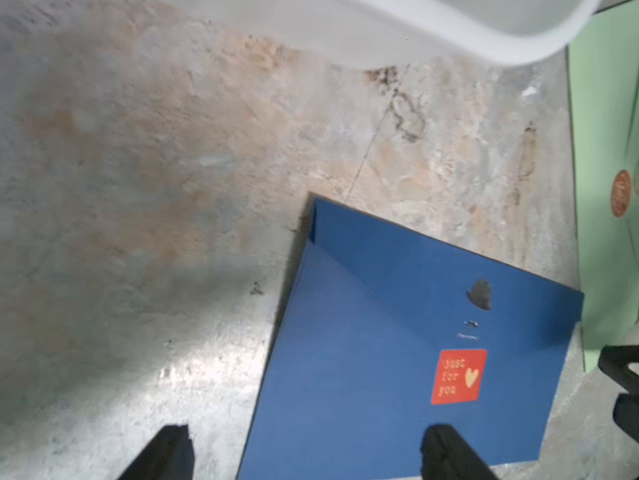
In the camera's view, should the gripper head left or right to get from the navy envelope near (380, 308) to the green envelope near (614, 55)?
Right.
Numbering the items starting from the image's right edge, which gets number 1, the green envelope near (614, 55) or the navy envelope near (380, 308)?
The green envelope.
When a scanner sweeps this picture from top to bottom, does it reach the navy envelope near (380, 308) later than the green envelope near (614, 55)?
Yes.
